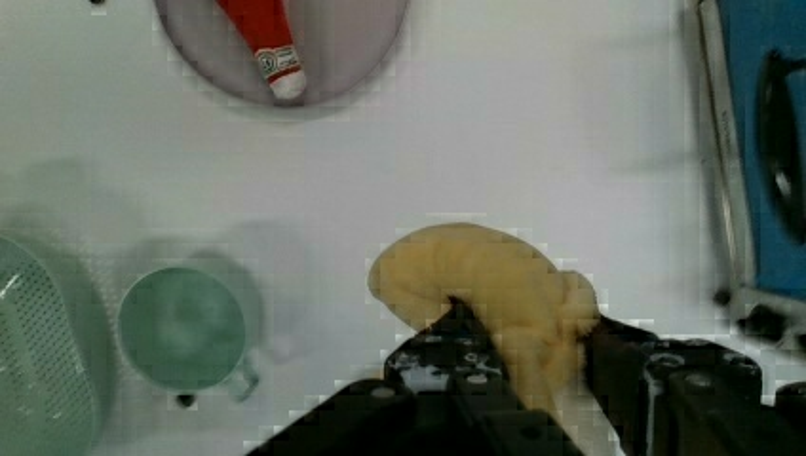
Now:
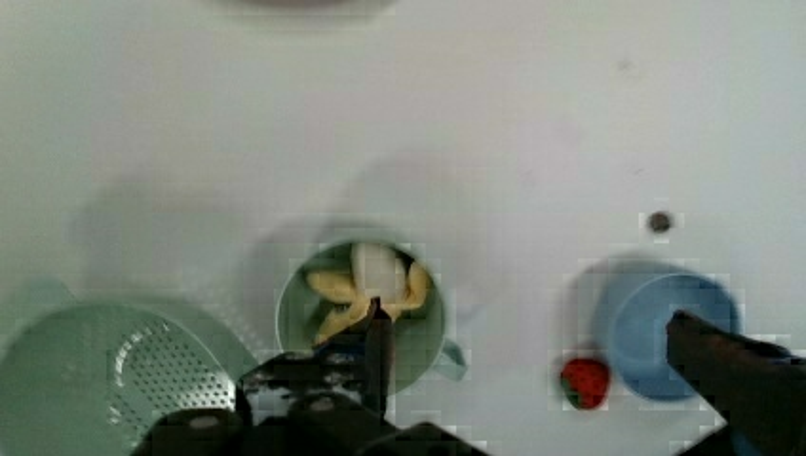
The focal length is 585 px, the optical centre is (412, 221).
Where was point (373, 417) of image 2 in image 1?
on the gripper
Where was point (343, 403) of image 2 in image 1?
on the gripper
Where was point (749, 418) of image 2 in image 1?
on the gripper
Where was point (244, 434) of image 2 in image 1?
on the gripper
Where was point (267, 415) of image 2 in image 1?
on the gripper
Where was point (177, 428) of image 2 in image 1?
on the gripper
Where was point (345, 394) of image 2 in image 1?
on the gripper
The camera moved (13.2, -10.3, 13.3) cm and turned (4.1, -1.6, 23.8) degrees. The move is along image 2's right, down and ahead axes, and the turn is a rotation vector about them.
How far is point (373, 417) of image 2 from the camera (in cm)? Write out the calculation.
In image 1: it moves with the camera, so can't triangulate
Depth by eye ≈ 9.9 cm
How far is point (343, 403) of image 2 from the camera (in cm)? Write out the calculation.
In image 1: it moves with the camera, so can't triangulate
Depth by eye ≈ 10.2 cm
